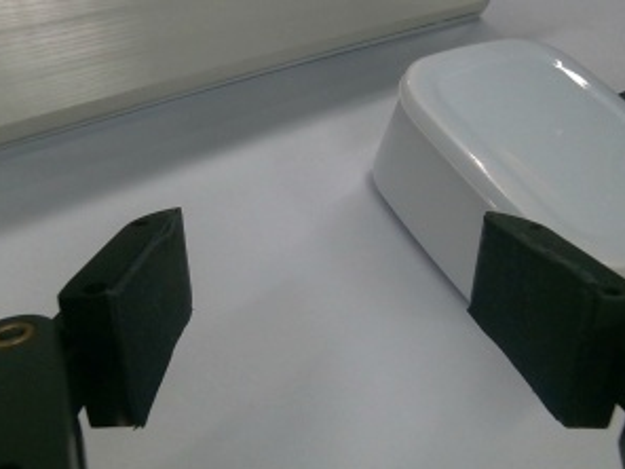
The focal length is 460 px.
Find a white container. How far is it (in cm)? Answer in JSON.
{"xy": [514, 140], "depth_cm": 18.9}
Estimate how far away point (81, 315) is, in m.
0.073
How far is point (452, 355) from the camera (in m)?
0.200
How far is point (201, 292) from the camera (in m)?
0.191
